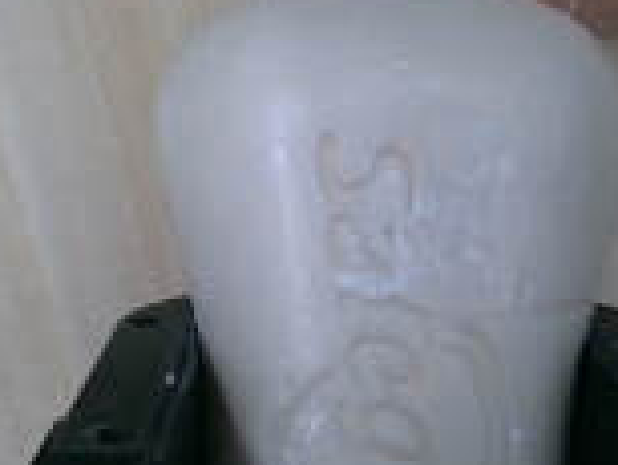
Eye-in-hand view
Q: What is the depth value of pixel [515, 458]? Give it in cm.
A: 7.5 cm
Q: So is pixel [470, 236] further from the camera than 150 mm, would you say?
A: no
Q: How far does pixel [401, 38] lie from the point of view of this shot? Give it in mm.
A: 79 mm
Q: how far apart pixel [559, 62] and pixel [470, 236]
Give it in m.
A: 0.019 m
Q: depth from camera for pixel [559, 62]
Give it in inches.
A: 3.2 in
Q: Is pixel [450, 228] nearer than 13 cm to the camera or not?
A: yes
